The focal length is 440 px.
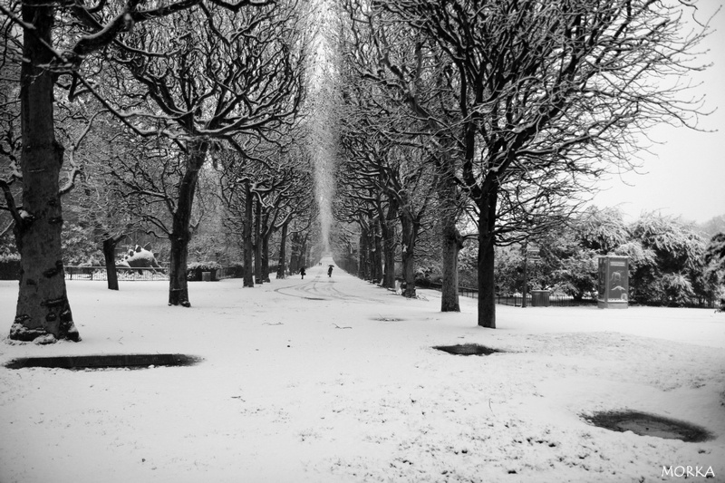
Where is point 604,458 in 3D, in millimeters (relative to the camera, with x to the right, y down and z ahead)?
(2342, 2109, 4223)

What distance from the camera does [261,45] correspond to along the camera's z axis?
17234 mm

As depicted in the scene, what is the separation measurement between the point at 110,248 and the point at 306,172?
16018 mm

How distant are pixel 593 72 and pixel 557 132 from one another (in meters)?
1.59

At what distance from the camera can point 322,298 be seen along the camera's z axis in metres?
23.1

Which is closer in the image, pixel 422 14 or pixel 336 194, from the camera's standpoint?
pixel 422 14

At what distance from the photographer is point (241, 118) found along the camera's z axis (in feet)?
50.5

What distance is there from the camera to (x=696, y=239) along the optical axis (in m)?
25.5

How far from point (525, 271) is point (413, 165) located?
808 centimetres

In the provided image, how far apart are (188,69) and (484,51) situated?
10.4 meters

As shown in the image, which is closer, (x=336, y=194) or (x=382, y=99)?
(x=382, y=99)

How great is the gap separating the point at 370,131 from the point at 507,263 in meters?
14.8

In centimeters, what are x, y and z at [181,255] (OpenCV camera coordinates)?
(-701, 53, 1689)

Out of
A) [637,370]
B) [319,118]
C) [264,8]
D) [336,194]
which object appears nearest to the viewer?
[637,370]

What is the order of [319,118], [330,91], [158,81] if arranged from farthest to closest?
[319,118] → [330,91] → [158,81]

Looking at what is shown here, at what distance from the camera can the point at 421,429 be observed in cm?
486

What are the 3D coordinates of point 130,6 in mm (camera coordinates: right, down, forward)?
(-4108, -4148, 7695)

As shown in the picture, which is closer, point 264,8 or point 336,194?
point 264,8

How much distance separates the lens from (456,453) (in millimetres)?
4305

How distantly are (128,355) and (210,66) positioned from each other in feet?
36.9

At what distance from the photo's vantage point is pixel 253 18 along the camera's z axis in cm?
1577

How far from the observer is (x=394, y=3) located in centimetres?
1185

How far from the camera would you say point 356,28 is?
18.3 meters
